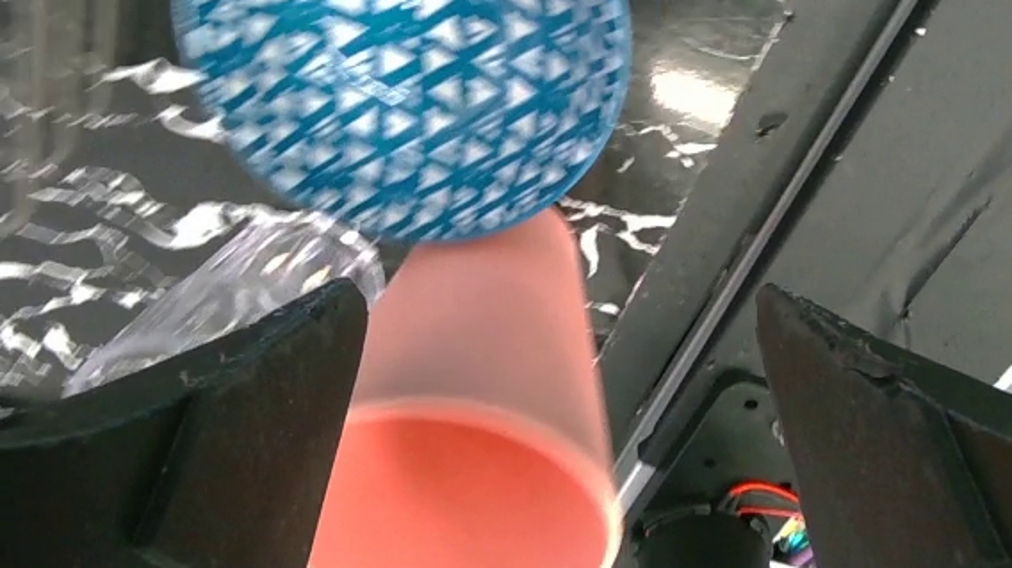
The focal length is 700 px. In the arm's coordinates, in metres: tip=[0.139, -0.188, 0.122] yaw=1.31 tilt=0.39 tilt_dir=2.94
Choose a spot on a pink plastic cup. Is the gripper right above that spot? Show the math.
Pink plastic cup: pixel (473, 479)
Spot straight below the gripper: (571, 175)
Gap right in the picture ≈ -0.028 m
Gap up in the picture ≈ -0.091 m
Picture right, in the arm's axes = (cos(yaw), sin(yaw)) = (cos(1.31), sin(1.31)) = (0.258, 0.966)
Picture up, in the arm's axes = (-sin(yaw), cos(yaw)) = (-0.966, 0.258)
Move = gap right × picture right + gap up × picture up = -0.028 × (0.258, 0.966) + (-0.091) × (-0.966, 0.258) = (0.081, -0.051) m
Target = tip + move = (0.139, -0.188) + (0.081, -0.051) = (0.220, -0.239) m
Length of the move = √(0.081² + (-0.051)²) = 0.096 m
Lined up (within 0.02 m)? 0.096 ≥ 0.02, so no
